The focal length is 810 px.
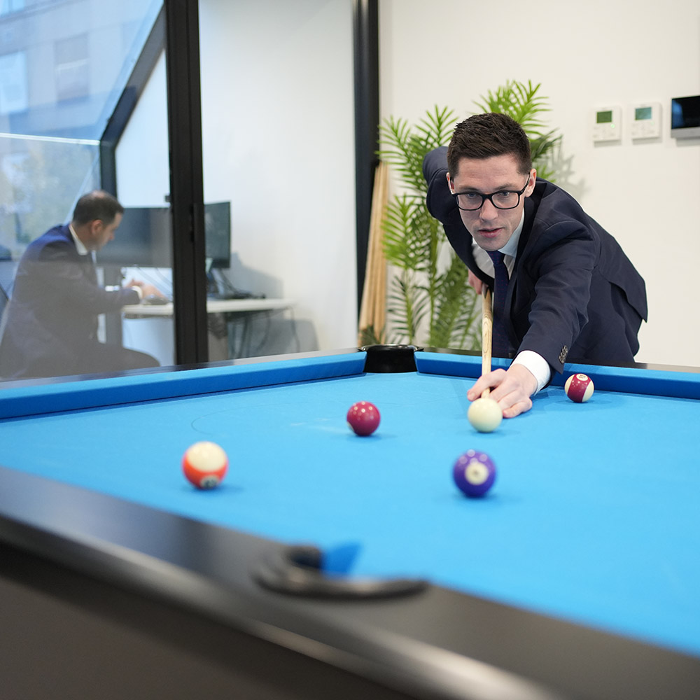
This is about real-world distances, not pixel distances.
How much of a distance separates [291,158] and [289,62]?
575mm

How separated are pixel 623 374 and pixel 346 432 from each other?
33.3 inches

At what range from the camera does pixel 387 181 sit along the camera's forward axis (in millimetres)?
5156

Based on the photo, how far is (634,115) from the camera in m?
4.18

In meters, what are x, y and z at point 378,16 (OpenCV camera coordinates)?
(0.18, -2.17, 5.25)

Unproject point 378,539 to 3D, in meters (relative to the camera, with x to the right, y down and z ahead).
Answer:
(0.03, 0.20, 0.86)

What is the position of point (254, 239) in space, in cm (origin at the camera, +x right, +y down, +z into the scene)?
(-56, -65, 476)

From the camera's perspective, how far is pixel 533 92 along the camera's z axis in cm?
416

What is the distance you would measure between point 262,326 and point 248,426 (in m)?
3.33

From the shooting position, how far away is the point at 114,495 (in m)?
1.02

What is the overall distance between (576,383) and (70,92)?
2.97 m

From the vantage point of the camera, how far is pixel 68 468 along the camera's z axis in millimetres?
1213

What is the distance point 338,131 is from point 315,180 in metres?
0.38

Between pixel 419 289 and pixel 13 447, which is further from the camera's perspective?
pixel 419 289

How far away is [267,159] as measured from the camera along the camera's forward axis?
4805 mm

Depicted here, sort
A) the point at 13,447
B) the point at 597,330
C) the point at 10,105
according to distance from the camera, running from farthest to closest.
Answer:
the point at 10,105, the point at 597,330, the point at 13,447

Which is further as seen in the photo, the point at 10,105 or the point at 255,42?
the point at 255,42

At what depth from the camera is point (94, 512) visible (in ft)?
2.84

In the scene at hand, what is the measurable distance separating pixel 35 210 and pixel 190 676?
11.0 ft

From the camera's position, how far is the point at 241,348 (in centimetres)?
475

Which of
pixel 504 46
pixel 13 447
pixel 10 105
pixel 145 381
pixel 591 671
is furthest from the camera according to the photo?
pixel 504 46

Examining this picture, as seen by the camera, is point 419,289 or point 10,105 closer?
point 10,105

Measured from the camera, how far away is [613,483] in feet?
3.70
